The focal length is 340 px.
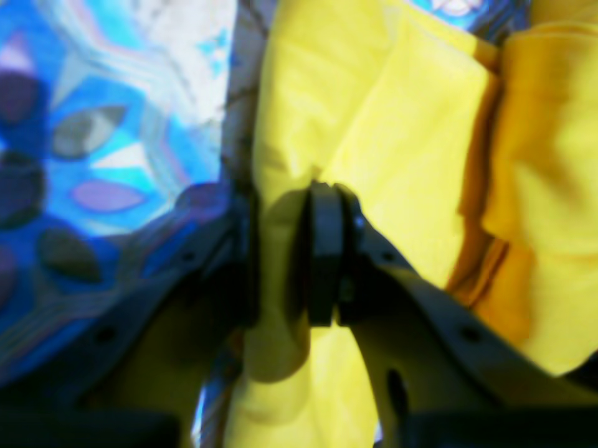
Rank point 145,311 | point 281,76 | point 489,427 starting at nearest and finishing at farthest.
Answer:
point 489,427 → point 145,311 → point 281,76

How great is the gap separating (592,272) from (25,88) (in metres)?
0.240

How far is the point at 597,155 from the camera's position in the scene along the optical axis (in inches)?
5.80

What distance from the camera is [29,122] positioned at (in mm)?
81

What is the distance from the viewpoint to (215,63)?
0.099m

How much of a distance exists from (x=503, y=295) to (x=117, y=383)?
193 mm

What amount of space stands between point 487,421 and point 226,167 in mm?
93

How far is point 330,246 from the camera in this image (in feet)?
0.279

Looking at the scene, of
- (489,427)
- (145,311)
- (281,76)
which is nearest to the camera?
(489,427)

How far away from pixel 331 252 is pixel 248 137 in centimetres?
5.0

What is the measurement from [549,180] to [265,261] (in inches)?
5.66

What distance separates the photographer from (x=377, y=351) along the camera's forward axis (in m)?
0.086

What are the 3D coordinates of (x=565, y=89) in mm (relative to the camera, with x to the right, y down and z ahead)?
(115, -59, 147)

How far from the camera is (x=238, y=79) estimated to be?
0.103 metres

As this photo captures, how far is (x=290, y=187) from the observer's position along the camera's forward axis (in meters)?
0.100

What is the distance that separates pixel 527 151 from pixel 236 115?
0.454 feet

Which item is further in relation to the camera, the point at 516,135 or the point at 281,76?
the point at 516,135

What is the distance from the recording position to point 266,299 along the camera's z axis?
0.102 meters

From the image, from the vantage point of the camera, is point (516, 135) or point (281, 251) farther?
point (516, 135)

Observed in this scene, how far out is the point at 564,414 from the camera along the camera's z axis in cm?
4.3

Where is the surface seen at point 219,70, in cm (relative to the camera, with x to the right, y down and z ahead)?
(-2.4, -4.6, 10.1)

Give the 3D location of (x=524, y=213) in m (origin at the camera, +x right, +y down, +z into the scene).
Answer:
(0.112, -0.005, 0.168)
